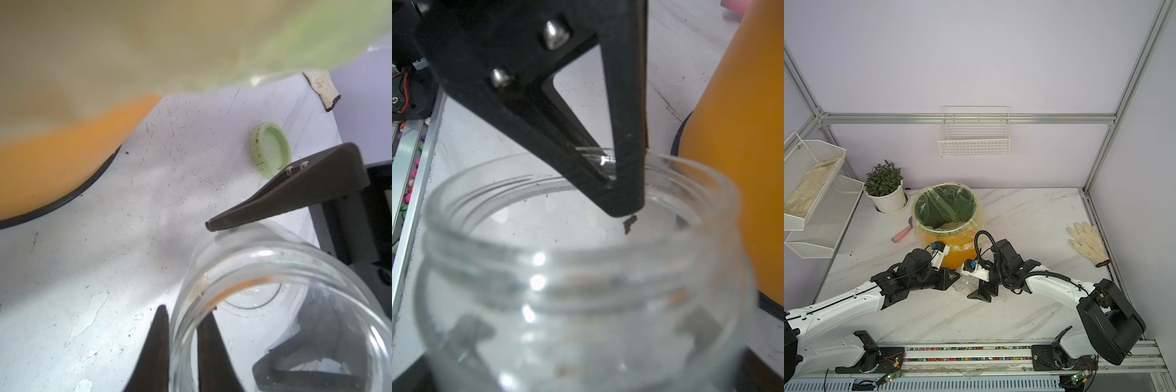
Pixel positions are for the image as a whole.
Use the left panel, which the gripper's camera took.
Prompt: Which is at a greater distance from the camera, point 270,110 or point 1,334? Format: JSON
Response: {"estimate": "point 270,110"}

Prompt: Camera distance of the pale green lid at 270,149? (Unit: centimetres) Format: JSON
Response: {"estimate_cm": 33.0}

Prompt: Estimate how far from the lens point 55,376 is. (Unit: centimetres) Format: JSON
Response: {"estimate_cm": 14.5}

Prompt: From the camera, how far is point 80,252? (Unit: centimetres) Format: JSON
Response: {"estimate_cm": 16.5}

Prompt: Quick one: how much further out is point 145,255 than point 89,316? (Unit: centimetres) Format: JSON
Response: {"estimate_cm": 3.3}

Prompt: What's the distance to point 100,198 from the camera position? (Unit: centimetres) Format: JSON
Response: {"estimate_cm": 18.0}

